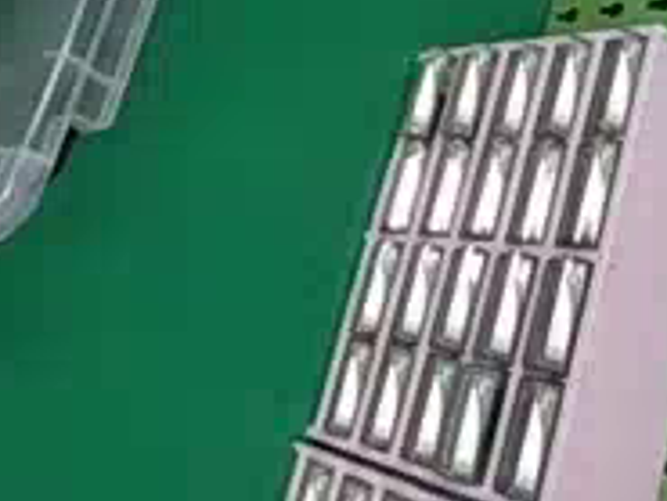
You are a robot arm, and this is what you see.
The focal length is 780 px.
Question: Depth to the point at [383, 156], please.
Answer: around 25.5 in

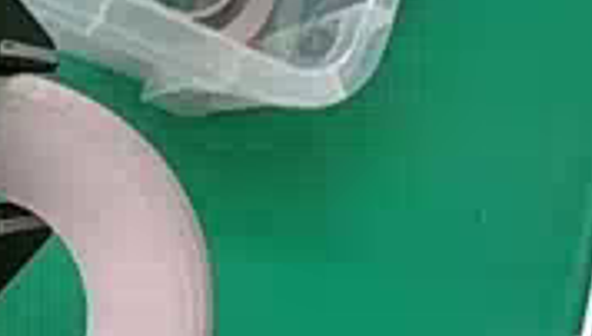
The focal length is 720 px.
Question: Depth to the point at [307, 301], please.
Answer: around 16.6 in

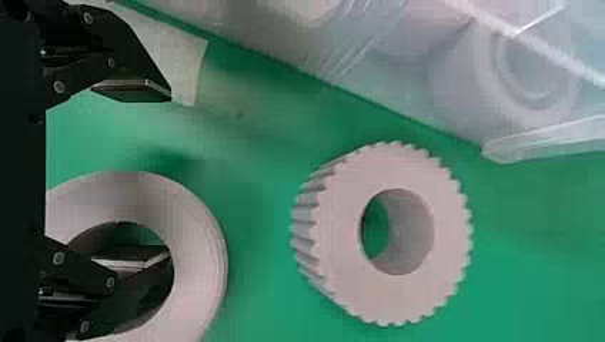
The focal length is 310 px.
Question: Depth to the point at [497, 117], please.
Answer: around 8.0 in

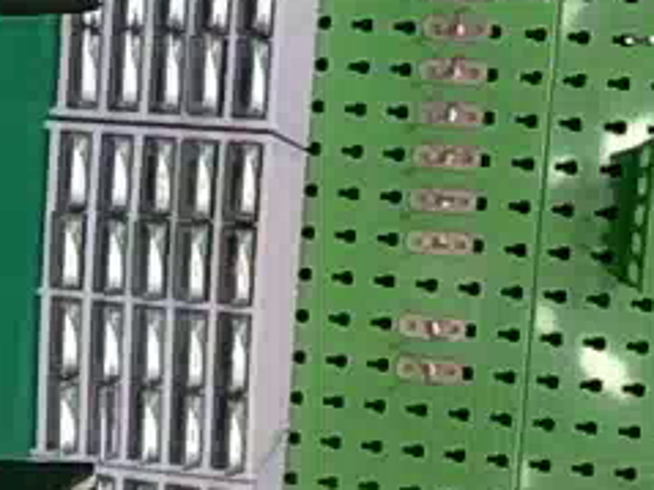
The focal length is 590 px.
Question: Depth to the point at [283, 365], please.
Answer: around 26.6 in

